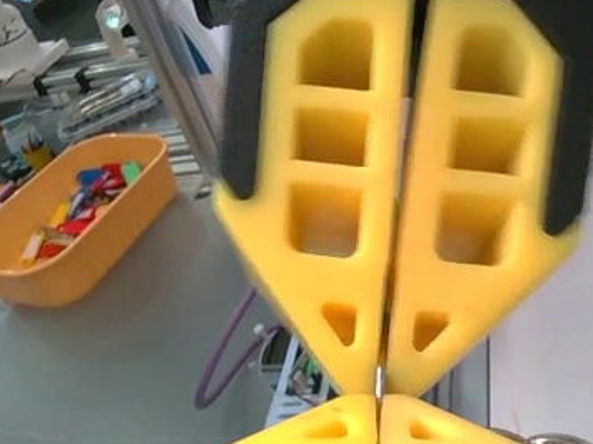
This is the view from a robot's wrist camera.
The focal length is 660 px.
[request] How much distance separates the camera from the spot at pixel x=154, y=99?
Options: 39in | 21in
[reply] 39in
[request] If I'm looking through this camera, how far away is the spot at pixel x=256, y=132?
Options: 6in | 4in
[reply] 4in
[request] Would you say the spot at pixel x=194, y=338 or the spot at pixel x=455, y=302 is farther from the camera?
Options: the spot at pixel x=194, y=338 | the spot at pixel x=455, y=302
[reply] the spot at pixel x=194, y=338
